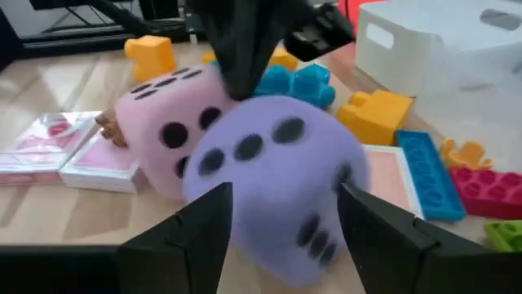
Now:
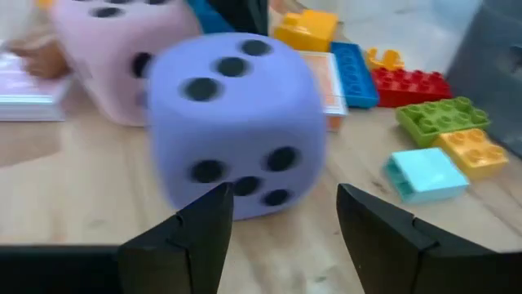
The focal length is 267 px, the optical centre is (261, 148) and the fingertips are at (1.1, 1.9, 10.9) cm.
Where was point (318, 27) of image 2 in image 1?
[388, 113]
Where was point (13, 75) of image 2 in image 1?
[100, 149]
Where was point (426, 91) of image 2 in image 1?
out of view
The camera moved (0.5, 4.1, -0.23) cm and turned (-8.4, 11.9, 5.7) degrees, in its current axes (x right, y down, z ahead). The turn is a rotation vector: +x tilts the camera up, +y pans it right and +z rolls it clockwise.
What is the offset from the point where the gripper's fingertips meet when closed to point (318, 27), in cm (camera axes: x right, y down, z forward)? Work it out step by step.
Match in image 1: (388, 113)
Lens distortion: small
With the camera's turn undone = (388, 113) rotated by (8.4, -11.9, -5.7) degrees = (322, 67)
Parallax in y = 67 − 27 = 40 px
Pixels from centre = 67 − 148 = -81 px
Depth = (focal length × move down − pixels from centre × move ahead) ÷ parallax = (267 × 4.1 − (-81) × (-0.23)) ÷ 40 = (1094.7 − 18.63) ÷ 40 = 1076.07 ÷ 40 = 26.9 cm
Right of the camera = (x − centre x) × depth ÷ focal length = (318 − 261) × 26.9 ÷ 267 = 5.7 cm
Down from the camera = (y − centre y) × depth ÷ focal length = (27 − 148) × 26.9 ÷ 267 = -12.2 cm
Offset = (right, down, depth) − fingertips = (5.7, -12.2, 26.9) − (1.1, 1.9, 10.9) = (4.6, -14.1, 16.0) cm
Is that point where the fingertips would close? no
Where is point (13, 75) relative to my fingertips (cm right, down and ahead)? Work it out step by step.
Match in image 1: (100, 149)
Lens distortion: small
With the camera's turn undone = (100, 149) rotated by (8.4, -11.9, -5.7) degrees = (10, 128)
Parallax in y = 128 − 75 = 53 px
Pixels from centre = 128 − 148 = -20 px
Depth = (focal length × move down − pixels from centre × move ahead) ÷ parallax = (267 × 4.1 − (-20) × (-0.23)) ÷ 53 = (1094.7 − 4.6) ÷ 53 = 1090.1 ÷ 53 = 20.6 cm
Right of the camera ≈ -19.4 cm
Down from the camera ≈ -5.7 cm
Offset = (right, down, depth) − fingertips = (-19.4, -5.7, 20.6) − (1.1, 1.9, 10.9) = (-20.5, -7.6, 9.7) cm
Is that point where the fingertips would close? no
